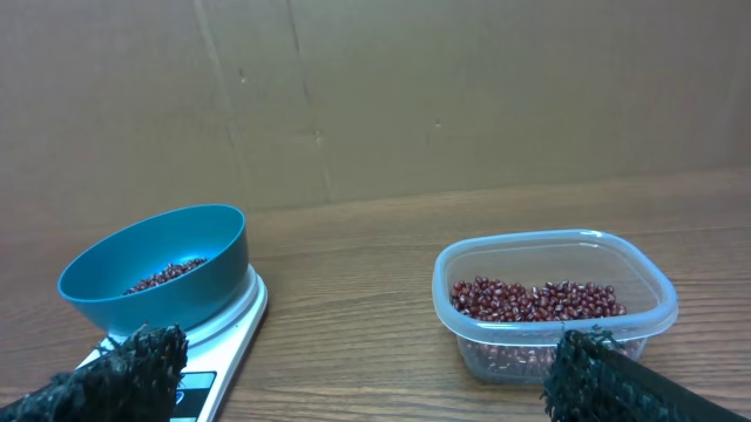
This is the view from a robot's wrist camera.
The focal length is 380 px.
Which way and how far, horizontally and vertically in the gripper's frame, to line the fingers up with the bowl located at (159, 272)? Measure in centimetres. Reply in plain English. The in-plane displacement from the gripper axis to the bowl located at (159, 272) amounts to 24.6 centimetres to the left and 17.4 centimetres down.
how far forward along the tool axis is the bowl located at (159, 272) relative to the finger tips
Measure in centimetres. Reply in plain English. The axial distance from the jaws to the bowl located at (159, 272) is 29.0 centimetres.
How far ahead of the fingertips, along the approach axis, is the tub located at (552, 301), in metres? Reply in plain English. The approach-axis offset between the TCP and the tub located at (552, 301) is 0.190 metres.
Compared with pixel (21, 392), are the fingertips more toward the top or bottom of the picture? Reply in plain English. The fingertips are closer to the top edge than pixel (21, 392).
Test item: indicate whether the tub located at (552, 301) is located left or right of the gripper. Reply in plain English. Relative to my fingers, the tub located at (552, 301) is on my right.
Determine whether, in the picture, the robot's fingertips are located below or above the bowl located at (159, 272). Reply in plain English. The robot's fingertips appear below the bowl located at (159, 272) in the picture.
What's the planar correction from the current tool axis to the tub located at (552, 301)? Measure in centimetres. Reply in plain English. The sideways and vertical offset from the gripper's axis to the tub located at (552, 301) is 15.2 centimetres to the right and 13.4 centimetres down.
